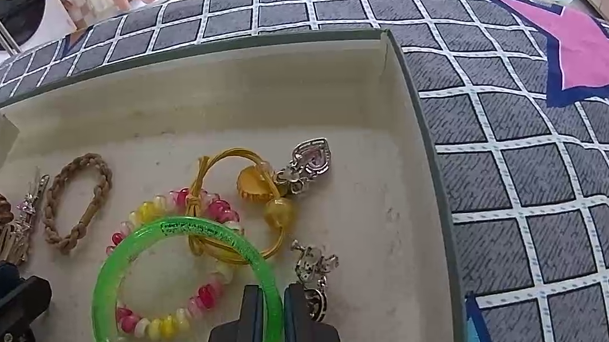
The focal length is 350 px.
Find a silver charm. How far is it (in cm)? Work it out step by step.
Position in the image: (309, 162)
Endpoints: (292, 152), (314, 178)
Size in the image = sqrt((314 - 292)**2 + (178 - 152)**2) = 34 px
Actual size ~ 1.6 cm
Distance = focal length * actual size / size in the image = 350 * 1.6 / 34 = 16.5 cm
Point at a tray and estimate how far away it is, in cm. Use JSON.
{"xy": [264, 95], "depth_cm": 18.6}
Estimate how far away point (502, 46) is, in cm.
18.9
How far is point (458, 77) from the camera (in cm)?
18.1
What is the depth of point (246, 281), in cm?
14.2
